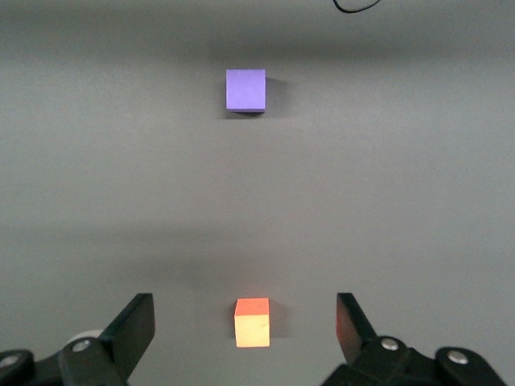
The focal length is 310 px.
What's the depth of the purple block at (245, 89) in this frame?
around 48.8 centimetres
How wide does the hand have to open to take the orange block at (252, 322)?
around 6.2 centimetres
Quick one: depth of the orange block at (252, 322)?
around 54.5 centimetres
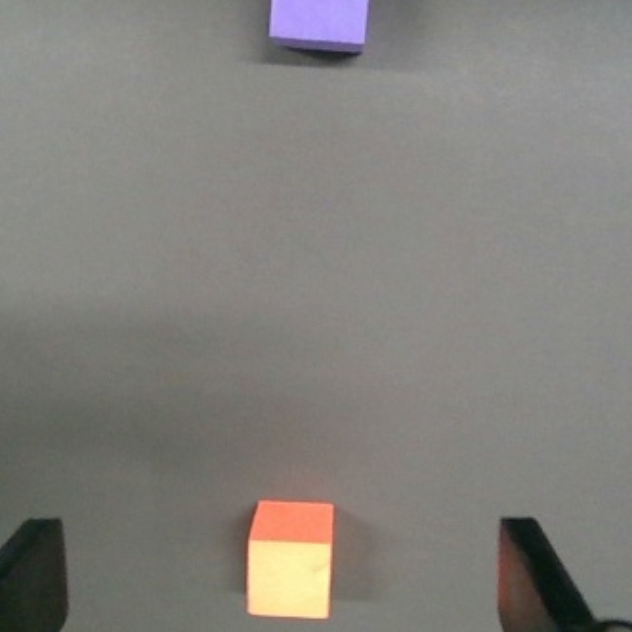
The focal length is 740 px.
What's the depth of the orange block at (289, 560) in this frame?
around 54.1 centimetres
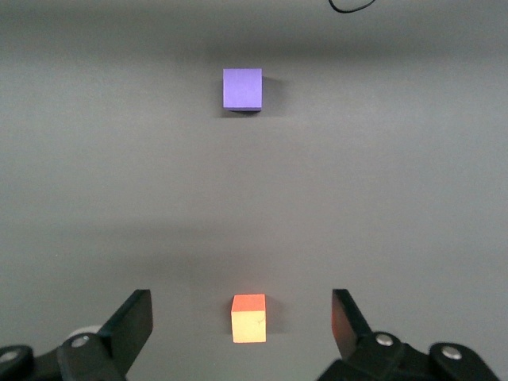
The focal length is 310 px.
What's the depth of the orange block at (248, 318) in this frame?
around 54.6 centimetres
